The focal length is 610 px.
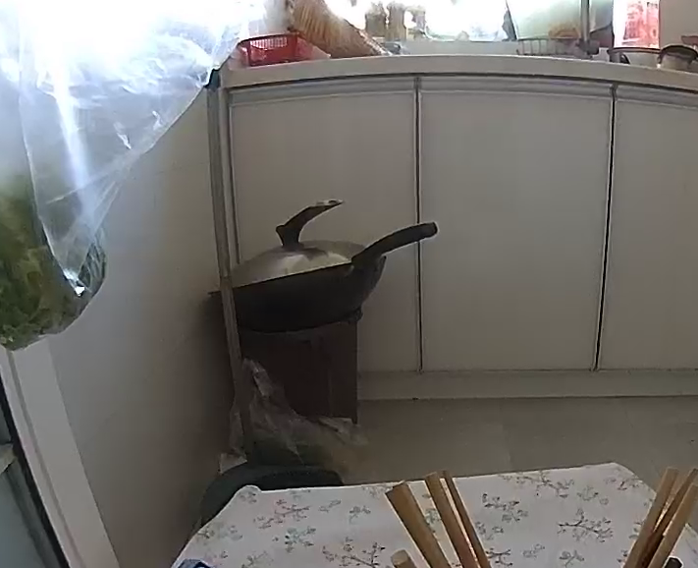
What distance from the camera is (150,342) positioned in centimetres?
90.7

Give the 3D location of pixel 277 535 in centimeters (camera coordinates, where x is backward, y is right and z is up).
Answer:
(-55.8, -7.7, -24.1)

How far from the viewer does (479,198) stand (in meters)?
1.22

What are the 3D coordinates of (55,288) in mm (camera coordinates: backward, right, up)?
(-308, -163, 4)

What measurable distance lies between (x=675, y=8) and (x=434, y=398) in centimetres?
135.4

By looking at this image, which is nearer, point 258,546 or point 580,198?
point 258,546

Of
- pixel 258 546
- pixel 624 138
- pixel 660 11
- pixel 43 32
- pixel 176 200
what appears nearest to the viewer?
pixel 43 32

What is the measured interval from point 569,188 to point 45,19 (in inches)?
42.43

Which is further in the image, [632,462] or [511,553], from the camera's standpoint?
[632,462]

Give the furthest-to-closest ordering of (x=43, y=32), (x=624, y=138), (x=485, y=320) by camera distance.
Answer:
1. (x=485, y=320)
2. (x=624, y=138)
3. (x=43, y=32)

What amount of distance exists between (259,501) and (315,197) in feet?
2.49

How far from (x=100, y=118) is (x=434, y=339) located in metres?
1.08

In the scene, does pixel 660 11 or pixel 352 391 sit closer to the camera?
pixel 352 391

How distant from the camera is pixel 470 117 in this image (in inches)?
46.53

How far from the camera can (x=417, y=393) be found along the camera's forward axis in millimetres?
1370

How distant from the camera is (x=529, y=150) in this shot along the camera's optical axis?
3.872ft

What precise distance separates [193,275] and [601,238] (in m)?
0.82

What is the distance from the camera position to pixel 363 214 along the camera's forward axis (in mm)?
1264

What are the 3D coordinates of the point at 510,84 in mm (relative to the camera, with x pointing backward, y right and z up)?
(-1152, 307, 414)

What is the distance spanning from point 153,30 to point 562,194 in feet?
3.32

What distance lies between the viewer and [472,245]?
1252 millimetres

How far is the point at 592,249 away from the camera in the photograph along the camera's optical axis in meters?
1.21

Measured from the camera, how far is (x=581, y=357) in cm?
128.9
